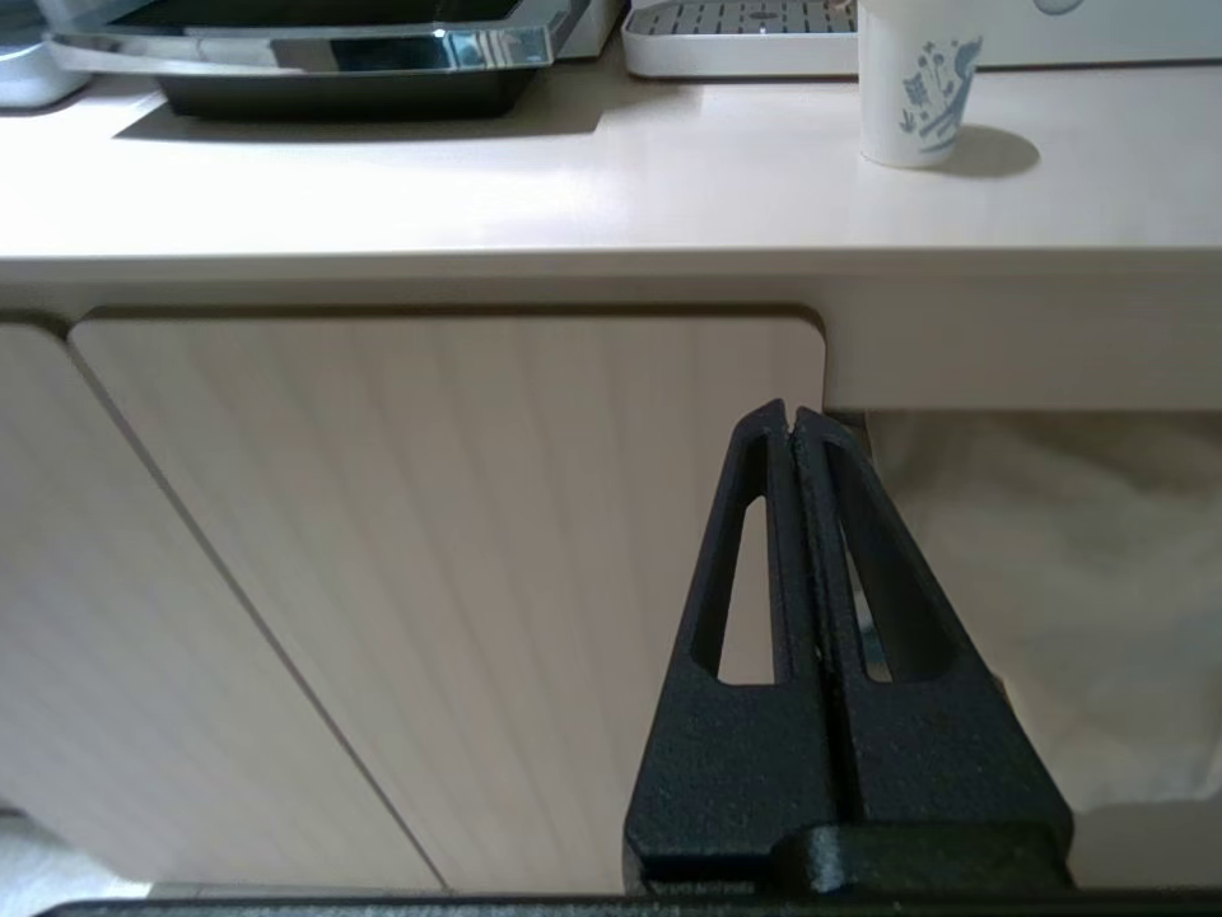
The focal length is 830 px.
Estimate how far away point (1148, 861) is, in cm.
90.7
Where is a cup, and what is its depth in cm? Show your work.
Pixel: (929, 110)
Edges: (859, 84), (970, 84)
Size in the image = 970 - 859 = 111 px
Physical size ~ 5.7 cm
Distance = focal length * physical size / size in the image = 830 * 5.7 / 111 = 42.6 cm
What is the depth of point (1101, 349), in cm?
43.6
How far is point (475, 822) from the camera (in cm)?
85.5
